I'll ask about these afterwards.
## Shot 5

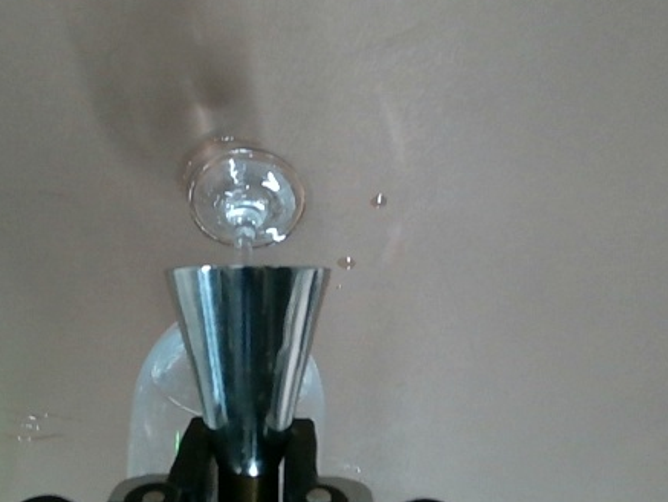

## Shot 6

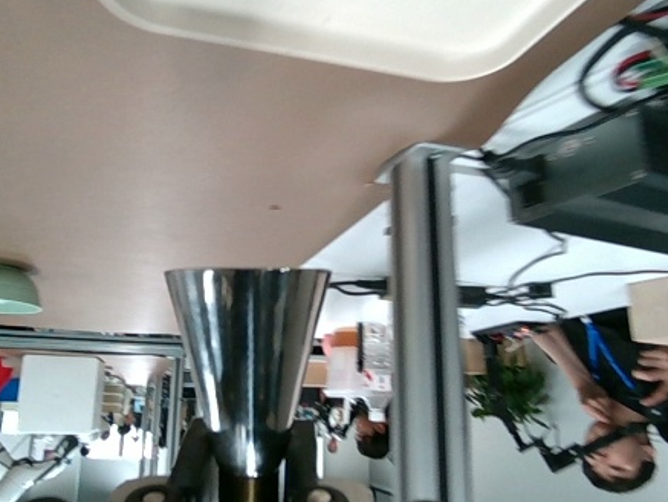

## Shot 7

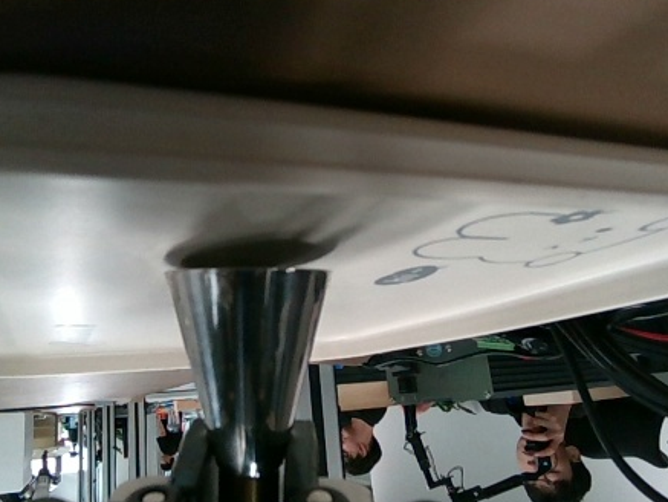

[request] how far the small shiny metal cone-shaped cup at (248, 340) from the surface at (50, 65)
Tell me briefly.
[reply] approx 7.3 cm
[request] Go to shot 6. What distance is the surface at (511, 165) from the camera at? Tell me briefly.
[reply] Close to 47.4 cm.
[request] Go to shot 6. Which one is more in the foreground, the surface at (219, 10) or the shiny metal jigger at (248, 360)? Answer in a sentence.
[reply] Pretty sure it's the shiny metal jigger at (248, 360).
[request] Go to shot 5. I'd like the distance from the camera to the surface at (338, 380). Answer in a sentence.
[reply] The camera is 46.3 cm from the surface at (338, 380).
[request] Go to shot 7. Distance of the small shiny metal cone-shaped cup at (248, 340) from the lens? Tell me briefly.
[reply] 12.3 cm.
